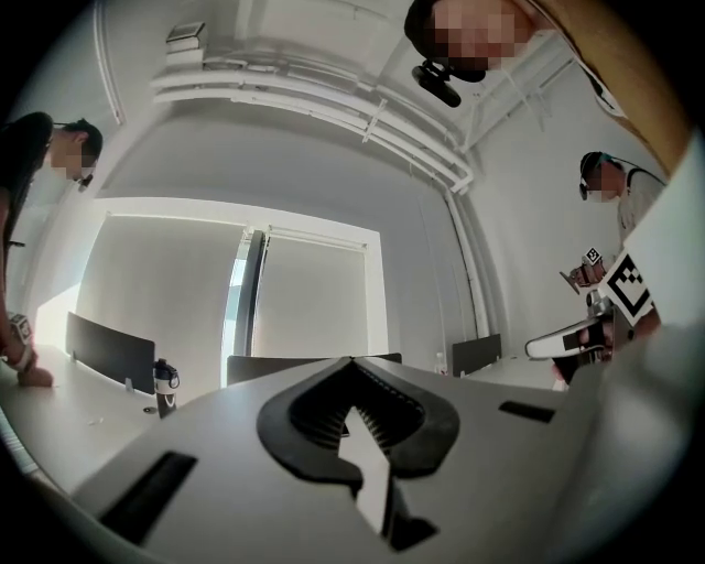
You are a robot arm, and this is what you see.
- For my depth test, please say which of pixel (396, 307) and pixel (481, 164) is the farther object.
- pixel (481, 164)
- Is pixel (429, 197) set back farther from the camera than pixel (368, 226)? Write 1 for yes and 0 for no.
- 1
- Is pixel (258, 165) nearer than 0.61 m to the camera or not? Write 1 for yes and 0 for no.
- 0
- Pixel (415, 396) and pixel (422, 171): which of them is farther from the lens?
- pixel (422, 171)
